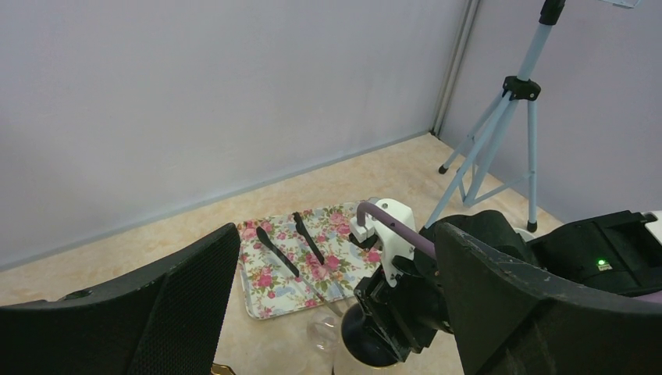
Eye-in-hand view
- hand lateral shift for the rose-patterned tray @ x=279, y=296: 9.5 centimetres left
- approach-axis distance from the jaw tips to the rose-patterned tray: 14.1 centimetres
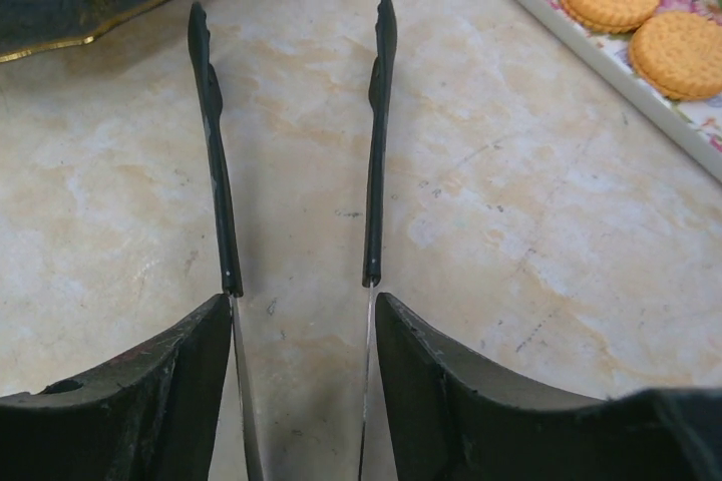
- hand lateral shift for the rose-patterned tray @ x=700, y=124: 18.7 centimetres right
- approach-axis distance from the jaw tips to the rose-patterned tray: 9.4 centimetres
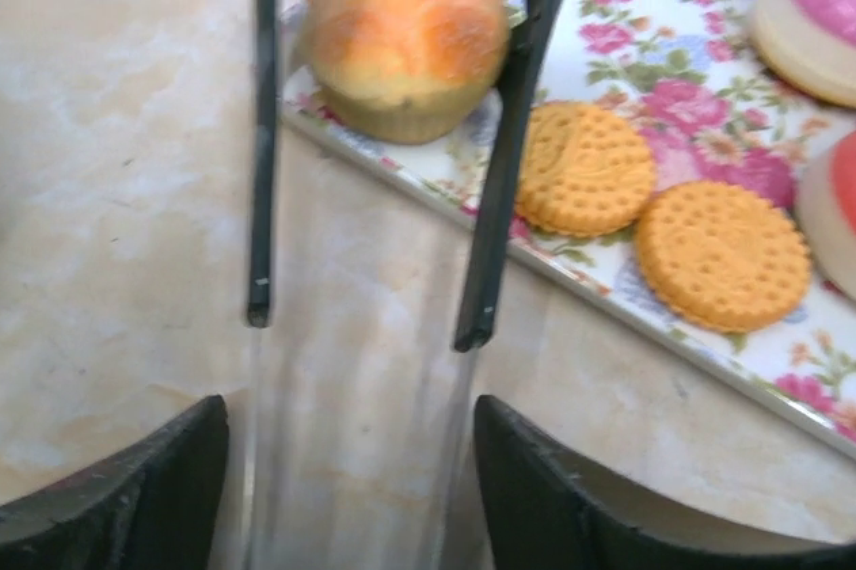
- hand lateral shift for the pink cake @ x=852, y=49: 16.4 centimetres right
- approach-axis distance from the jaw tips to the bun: 8.5 centimetres
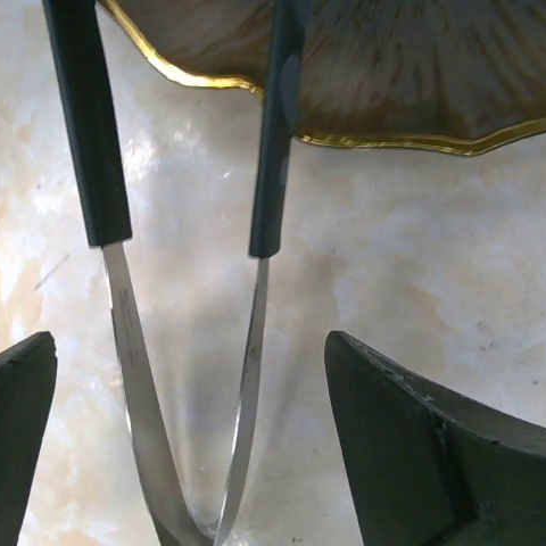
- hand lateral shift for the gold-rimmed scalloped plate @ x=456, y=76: 7.7 centimetres right
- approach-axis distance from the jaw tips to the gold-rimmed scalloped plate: 5.3 centimetres
